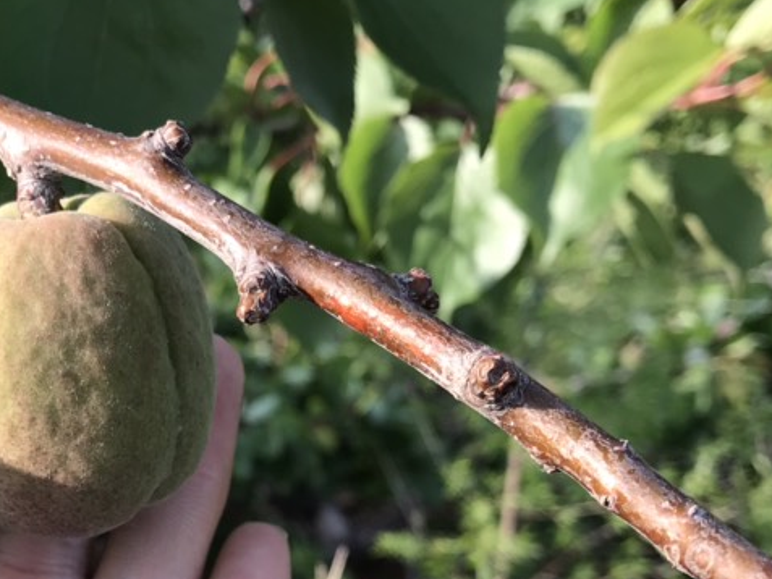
[request] Is the fuzzy green apricot located at column 60, row 363 nearer the camera than the green leaf located at column 106, row 12, or is it the reverse?
[reply] the fuzzy green apricot
